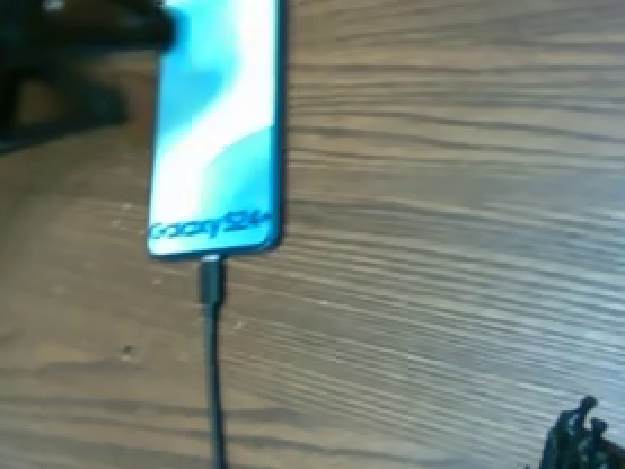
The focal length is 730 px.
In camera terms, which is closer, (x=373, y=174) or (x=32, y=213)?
(x=373, y=174)

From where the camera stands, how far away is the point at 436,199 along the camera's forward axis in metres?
0.308

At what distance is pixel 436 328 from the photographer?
0.297 meters

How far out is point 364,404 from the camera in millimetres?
304

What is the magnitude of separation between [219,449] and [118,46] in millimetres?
184

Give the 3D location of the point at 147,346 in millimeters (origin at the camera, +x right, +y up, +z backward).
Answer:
(-83, -56, -361)

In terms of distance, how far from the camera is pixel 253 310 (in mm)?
337

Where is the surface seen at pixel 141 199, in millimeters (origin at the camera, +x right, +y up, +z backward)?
(-92, 19, -383)

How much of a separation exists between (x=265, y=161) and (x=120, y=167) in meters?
0.100

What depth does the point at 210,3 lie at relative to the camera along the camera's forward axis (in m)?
0.377

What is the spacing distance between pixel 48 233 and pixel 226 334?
0.142m

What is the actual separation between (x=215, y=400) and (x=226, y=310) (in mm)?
41

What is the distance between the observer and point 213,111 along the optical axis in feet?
1.189

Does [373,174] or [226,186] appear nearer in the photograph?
[373,174]

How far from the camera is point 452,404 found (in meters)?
0.289

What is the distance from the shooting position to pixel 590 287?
0.907ft

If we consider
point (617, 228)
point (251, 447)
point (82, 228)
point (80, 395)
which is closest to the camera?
point (617, 228)
